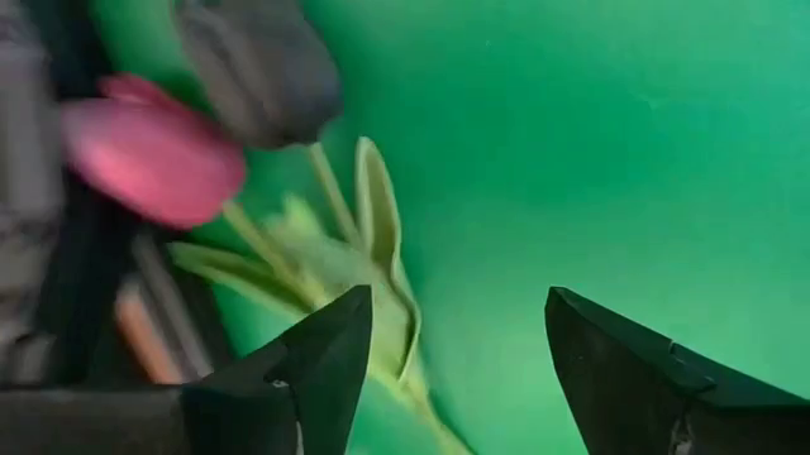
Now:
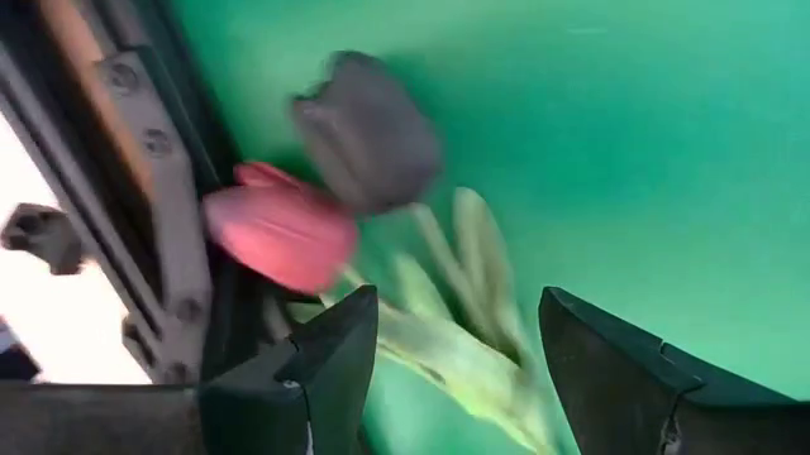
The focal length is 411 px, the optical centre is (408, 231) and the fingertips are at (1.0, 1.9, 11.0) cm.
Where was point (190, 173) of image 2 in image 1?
[47, 73]
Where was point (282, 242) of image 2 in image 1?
[156, 168]
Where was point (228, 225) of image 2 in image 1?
[91, 140]
